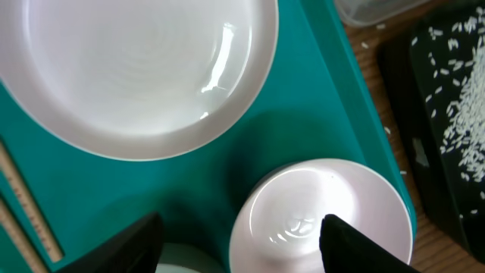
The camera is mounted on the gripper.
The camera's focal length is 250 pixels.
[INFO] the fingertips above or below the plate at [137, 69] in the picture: below
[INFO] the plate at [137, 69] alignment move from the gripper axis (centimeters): 8 left, 4 up
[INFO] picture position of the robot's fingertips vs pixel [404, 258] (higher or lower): higher
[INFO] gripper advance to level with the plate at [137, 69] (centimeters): 11
